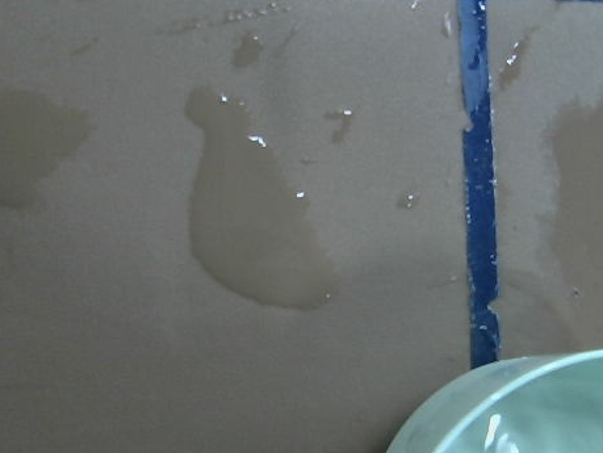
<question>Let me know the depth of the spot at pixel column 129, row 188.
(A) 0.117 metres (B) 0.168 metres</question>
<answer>(B)</answer>
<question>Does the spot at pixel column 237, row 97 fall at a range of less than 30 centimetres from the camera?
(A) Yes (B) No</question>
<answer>(A)</answer>
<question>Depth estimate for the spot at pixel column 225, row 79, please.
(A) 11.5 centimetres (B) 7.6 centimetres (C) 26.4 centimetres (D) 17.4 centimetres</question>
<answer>(D)</answer>
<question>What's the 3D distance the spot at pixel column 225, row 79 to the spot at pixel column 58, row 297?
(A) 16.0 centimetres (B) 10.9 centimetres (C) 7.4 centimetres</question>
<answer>(C)</answer>
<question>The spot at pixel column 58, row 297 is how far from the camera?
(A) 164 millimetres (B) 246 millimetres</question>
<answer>(A)</answer>
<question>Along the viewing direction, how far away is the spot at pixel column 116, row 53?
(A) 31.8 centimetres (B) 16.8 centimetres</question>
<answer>(B)</answer>
